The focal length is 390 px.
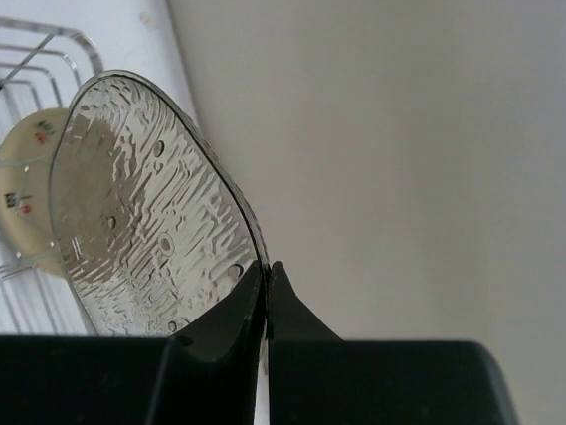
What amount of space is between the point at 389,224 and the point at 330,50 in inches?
9.78

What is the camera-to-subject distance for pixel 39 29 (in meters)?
0.314

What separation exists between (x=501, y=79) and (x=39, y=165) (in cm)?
48.7

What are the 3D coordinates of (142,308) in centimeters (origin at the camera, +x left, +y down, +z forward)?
(7.7, 5.2, 21.2)

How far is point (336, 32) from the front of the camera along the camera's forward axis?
0.511 metres

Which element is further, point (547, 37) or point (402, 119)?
point (402, 119)

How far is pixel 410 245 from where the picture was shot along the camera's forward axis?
54.1 cm

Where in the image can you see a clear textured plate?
(144, 210)

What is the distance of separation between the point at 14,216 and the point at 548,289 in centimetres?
59.5

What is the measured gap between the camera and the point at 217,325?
0.274 ft

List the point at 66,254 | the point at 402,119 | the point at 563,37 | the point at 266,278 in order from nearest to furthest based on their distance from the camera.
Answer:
the point at 266,278
the point at 66,254
the point at 563,37
the point at 402,119

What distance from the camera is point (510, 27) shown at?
425 mm

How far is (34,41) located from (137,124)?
0.336 m

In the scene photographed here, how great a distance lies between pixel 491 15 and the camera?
0.430 m

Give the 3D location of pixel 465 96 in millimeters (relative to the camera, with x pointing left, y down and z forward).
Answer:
(-216, -138, 463)

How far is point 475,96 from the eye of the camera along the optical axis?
457 millimetres

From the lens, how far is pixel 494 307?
0.511 metres

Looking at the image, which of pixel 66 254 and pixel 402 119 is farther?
pixel 402 119
